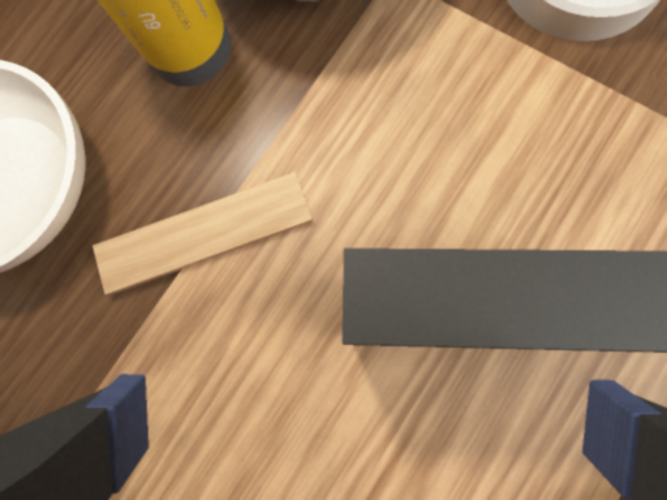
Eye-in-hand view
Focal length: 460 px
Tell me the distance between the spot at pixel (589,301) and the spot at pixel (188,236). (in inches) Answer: 7.2
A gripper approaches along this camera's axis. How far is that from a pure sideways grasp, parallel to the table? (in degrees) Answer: 79
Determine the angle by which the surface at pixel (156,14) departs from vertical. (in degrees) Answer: 0
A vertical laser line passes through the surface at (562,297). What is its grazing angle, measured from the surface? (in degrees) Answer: 90
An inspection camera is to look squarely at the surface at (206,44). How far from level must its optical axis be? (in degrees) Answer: 0
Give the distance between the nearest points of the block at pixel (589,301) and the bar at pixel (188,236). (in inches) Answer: 1.4
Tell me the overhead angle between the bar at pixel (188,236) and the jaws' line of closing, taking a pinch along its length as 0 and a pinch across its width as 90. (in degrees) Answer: 20
